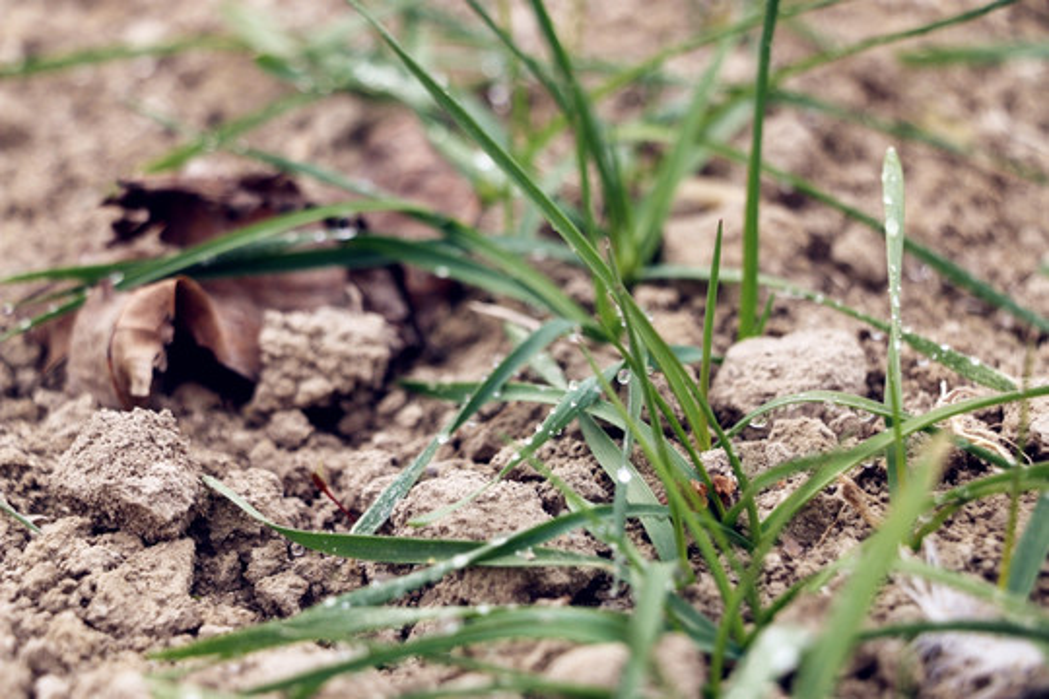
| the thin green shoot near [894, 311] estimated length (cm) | 5.1 |
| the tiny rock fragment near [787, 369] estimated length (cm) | 2.5 |
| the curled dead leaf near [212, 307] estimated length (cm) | 6.9 |
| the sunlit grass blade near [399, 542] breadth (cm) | 0.3 |
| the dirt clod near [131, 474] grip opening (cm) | 2.1 |
